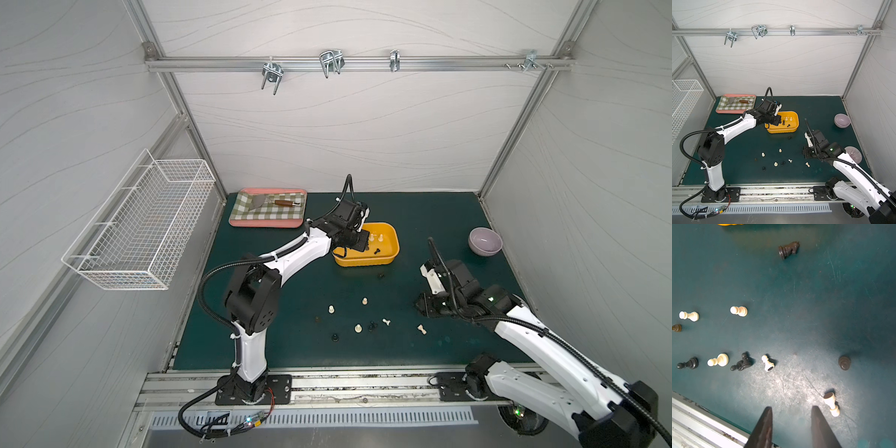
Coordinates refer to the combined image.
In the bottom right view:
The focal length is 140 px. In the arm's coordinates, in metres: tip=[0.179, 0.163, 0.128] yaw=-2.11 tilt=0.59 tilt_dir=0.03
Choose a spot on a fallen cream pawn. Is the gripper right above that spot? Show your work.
Fallen cream pawn: pixel (831, 404)
Spot straight below the gripper: (815, 375)
Error right in the image ~ 0.024 m
Error up in the image ~ -0.032 m
Image right, in the arm's axes = (cos(yaw), sin(yaw)) = (cos(-2.11), sin(-2.11)) = (-0.513, -0.858)
Image up, in the arm's axes = (-sin(yaw), cos(yaw)) = (0.858, -0.513)
Move = error right * image right + error up * image up = 0.024 * (-0.513, -0.858) + (-0.032) * (0.858, -0.513) = (-0.040, -0.004) m
New position = tip + move = (0.179, 0.163) + (-0.040, -0.004) = (0.139, 0.159) m
Length of the move = sqrt((-0.040)**2 + (-0.004)**2) = 0.040 m
Lined up (within 0.02 m)? 0.040 >= 0.02, so no
